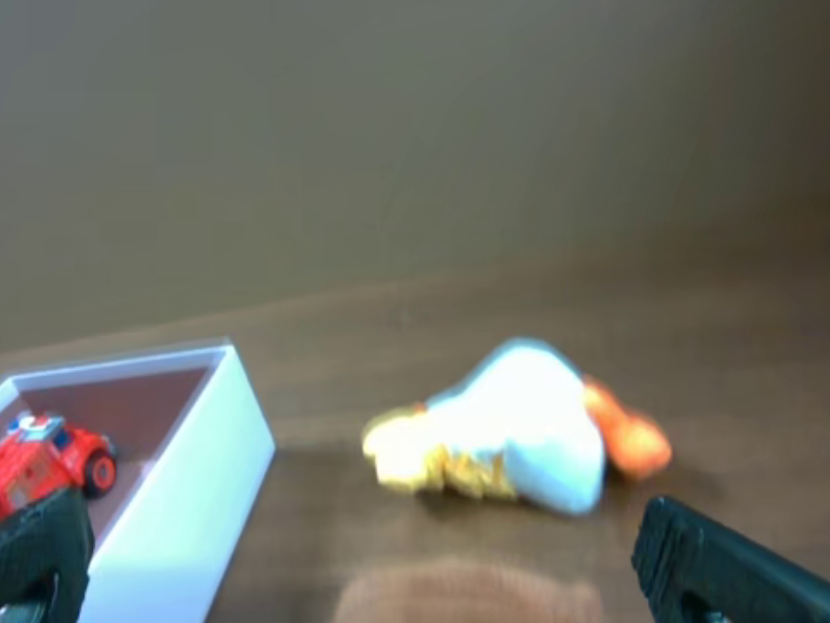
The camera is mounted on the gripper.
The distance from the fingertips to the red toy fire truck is 35.2 centimeters.
